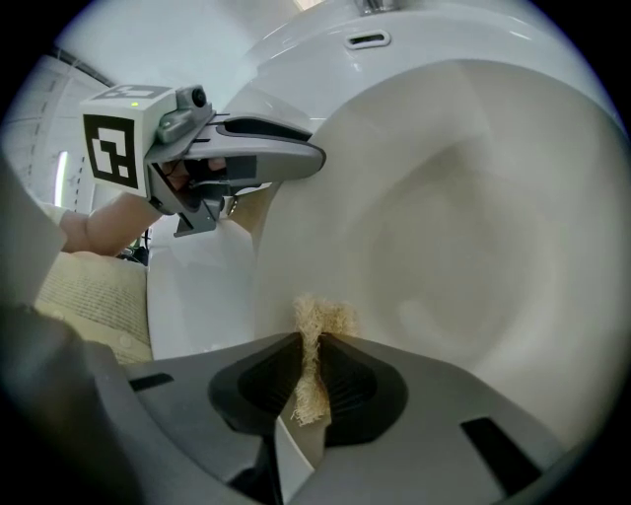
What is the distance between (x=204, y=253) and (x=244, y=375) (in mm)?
183

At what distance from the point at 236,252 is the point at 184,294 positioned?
0.301ft

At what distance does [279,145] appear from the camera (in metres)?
0.08

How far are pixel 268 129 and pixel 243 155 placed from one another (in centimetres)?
6.0

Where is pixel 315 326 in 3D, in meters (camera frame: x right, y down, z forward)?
(0.001, 0.053, 0.107)

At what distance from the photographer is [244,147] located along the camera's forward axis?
0.235ft

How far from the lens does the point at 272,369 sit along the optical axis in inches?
2.53

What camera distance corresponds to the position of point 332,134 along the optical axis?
11.6 cm

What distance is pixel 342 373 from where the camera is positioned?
0.07 meters

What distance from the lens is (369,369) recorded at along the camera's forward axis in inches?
2.16

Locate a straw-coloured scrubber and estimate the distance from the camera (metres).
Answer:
(317, 319), 0.112 metres

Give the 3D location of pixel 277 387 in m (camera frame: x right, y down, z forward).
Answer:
(-0.021, 0.074, 0.068)

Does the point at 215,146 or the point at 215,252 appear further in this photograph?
the point at 215,252

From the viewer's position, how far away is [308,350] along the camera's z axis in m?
0.10

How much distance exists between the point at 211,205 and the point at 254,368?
0.13m

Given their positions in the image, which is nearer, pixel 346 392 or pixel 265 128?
pixel 346 392

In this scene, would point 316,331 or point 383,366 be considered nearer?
point 383,366

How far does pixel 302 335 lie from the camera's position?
10.3cm
